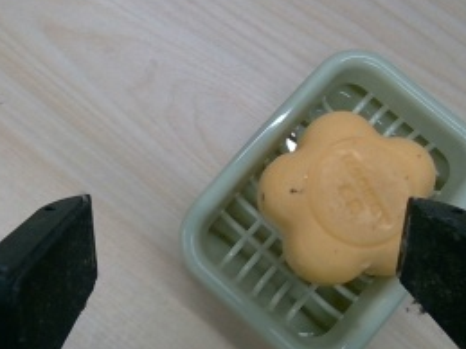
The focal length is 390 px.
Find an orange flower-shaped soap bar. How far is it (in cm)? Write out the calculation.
Location: (337, 187)
Opposite edges: (302, 278), (374, 129)
Size in the image = sqrt((374 - 302)^2 + (278 - 129)^2) = 165 px
Real size: about 6.0 cm
Distance from the camera = focal length * real size / size in the image = 390 * 6.0 / 165 = 14.2 cm
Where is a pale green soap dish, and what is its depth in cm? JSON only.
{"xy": [319, 322], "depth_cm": 16.6}
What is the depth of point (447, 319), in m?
0.080
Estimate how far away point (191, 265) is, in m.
0.151
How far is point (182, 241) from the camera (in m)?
0.153
